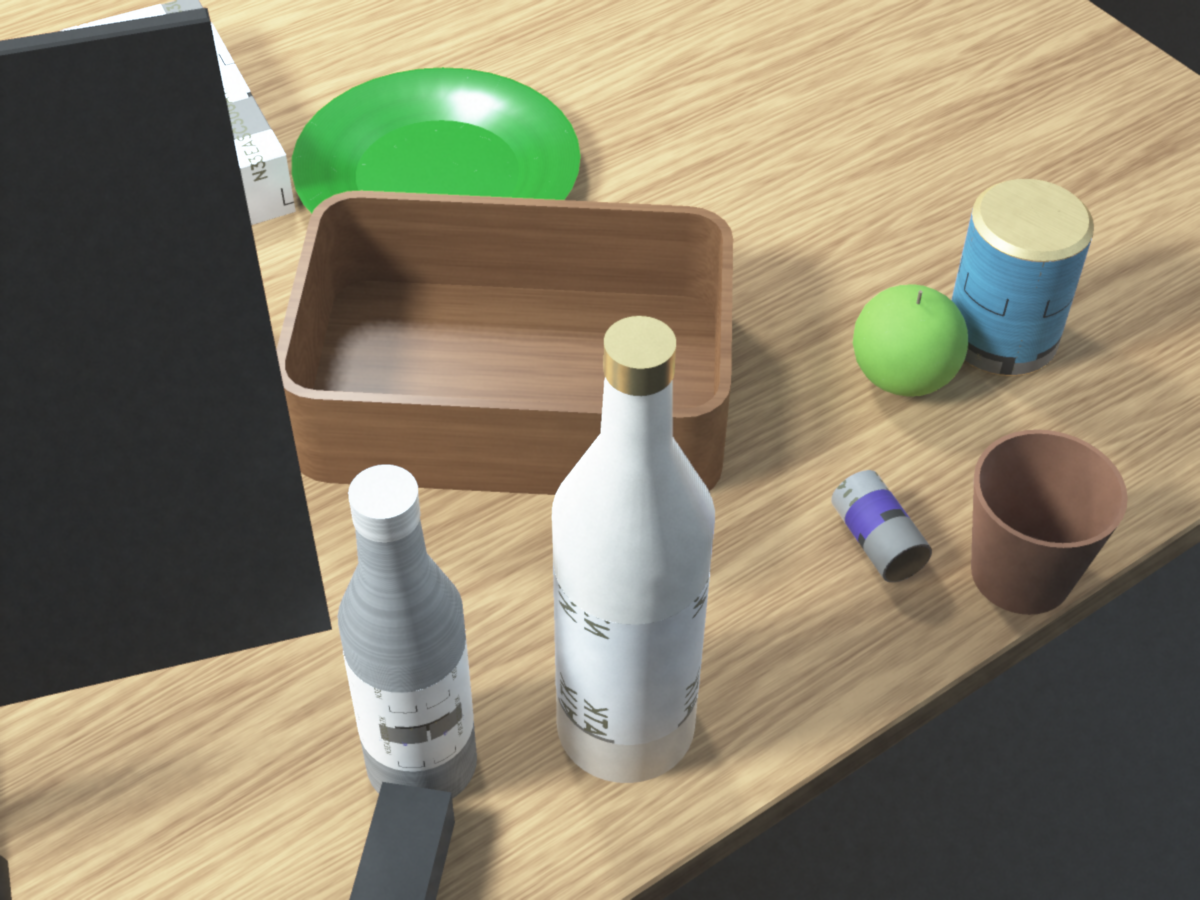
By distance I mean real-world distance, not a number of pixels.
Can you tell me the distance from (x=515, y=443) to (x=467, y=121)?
355 mm

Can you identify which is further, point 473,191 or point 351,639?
point 473,191

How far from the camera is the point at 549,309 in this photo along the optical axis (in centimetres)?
113.3

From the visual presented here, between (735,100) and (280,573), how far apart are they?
621 millimetres

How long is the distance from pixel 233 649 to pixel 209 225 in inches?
11.02

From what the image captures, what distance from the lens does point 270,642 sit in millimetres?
859

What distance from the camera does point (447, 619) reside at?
79.6 centimetres

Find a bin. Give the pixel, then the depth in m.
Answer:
[495,333], 1.119 m

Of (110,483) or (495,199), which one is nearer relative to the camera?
(110,483)

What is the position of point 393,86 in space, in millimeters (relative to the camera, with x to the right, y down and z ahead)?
(-154, -271, 1265)

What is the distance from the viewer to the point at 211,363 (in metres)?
0.703

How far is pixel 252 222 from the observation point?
118.7cm

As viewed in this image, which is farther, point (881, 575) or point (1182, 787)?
point (1182, 787)

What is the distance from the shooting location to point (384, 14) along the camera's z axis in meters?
1.349

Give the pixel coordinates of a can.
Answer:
[1020, 273]

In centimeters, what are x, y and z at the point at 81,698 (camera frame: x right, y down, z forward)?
(-28.7, 13.8, 93.9)

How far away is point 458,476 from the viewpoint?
1027mm

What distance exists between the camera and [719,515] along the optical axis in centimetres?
102.6

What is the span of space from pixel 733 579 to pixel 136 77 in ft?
1.683
